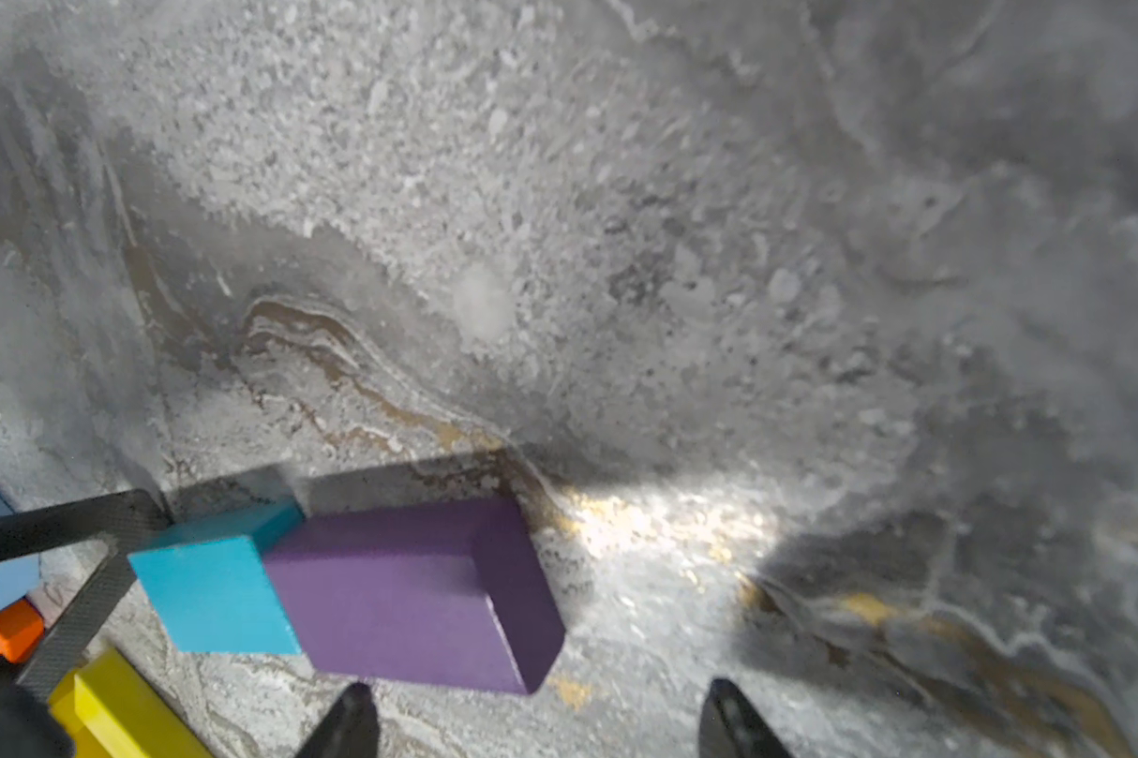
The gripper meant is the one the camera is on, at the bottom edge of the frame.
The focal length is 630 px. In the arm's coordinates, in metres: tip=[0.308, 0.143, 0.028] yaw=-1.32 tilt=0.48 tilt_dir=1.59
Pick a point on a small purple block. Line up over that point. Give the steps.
Small purple block: pixel (412, 593)
Going straight down, the gripper lands at: (609, 617)
Error right in the picture ≈ -0.032 m
Error up in the picture ≈ 0.005 m
Picture right, in the arm's axes = (cos(yaw), sin(yaw)) = (cos(-1.32), sin(-1.32)) = (0.248, -0.969)
Picture up, in the arm's axes = (-sin(yaw), cos(yaw)) = (0.969, 0.248)
Move = error right × picture right + error up × picture up = -0.032 × (0.248, -0.969) + 0.005 × (0.969, 0.248) = (-0.003, 0.032) m
New position = tip + move = (0.308, 0.143) + (-0.003, 0.032) = (0.305, 0.175) m
Length of the move = √((-0.003)² + 0.032²) = 0.032 m
Lined up already (within 0.02 m)? 0.032 ≥ 0.02, so no
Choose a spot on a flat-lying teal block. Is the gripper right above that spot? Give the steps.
Flat-lying teal block: pixel (200, 570)
Going straight down, the gripper lands at: (609, 617)
Error right in the picture ≈ -0.099 m
Error up in the picture ≈ -0.017 m (measured in the arm's xy plane; from this camera angle, the point appears above the landing spot)
Picture right, in the arm's axes = (cos(yaw), sin(yaw)) = (cos(-1.32), sin(-1.32)) = (0.248, -0.969)
Picture up, in the arm's axes = (-sin(yaw), cos(yaw)) = (0.969, 0.248)
Move = error right × picture right + error up × picture up = -0.099 × (0.248, -0.969) + (-0.017) × (0.969, 0.248) = (-0.041, 0.092) m
New position = tip + move = (0.308, 0.143) + (-0.041, 0.092) = (0.267, 0.235) m
Length of the move = √((-0.041)² + 0.092²) = 0.101 m
Lined up (within 0.02 m)? 0.101 ≥ 0.02, so no
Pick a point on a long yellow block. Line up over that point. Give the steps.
Long yellow block: pixel (162, 757)
Going straight down, the gripper lands at: (609, 617)
Error right in the picture ≈ -0.162 m
Error up in the picture ≈ -0.121 m
Picture right, in the arm's axes = (cos(yaw), sin(yaw)) = (cos(-1.32), sin(-1.32)) = (0.248, -0.969)
Picture up, in the arm's axes = (-sin(yaw), cos(yaw)) = (0.969, 0.248)
Move = error right × picture right + error up × picture up = -0.162 × (0.248, -0.969) + (-0.121) × (0.969, 0.248) = (-0.157, 0.127) m
New position = tip + move = (0.308, 0.143) + (-0.157, 0.127) = (0.151, 0.270) m
Length of the move = √((-0.157)² + 0.127²) = 0.202 m
Lined up already (within 0.02 m)? 0.202 ≥ 0.02, so no
